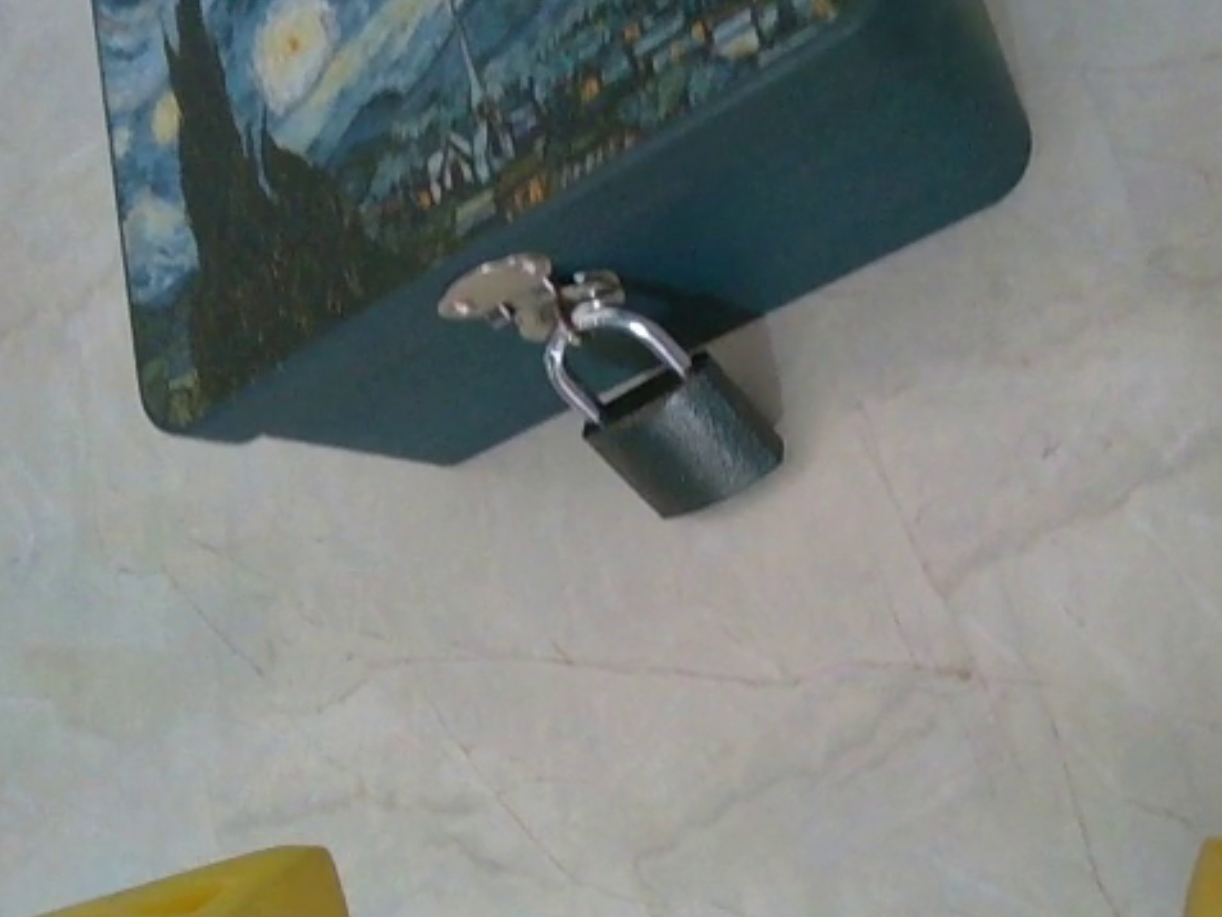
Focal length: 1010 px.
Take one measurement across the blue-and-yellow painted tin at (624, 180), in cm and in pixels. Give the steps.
Actual span ≈ 18.7 cm
Endpoints: (114, 180), (1015, 180)
Span in pixels = 1015 - 114 = 901 px
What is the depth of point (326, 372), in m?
0.191
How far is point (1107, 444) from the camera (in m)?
0.183
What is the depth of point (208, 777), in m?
0.302
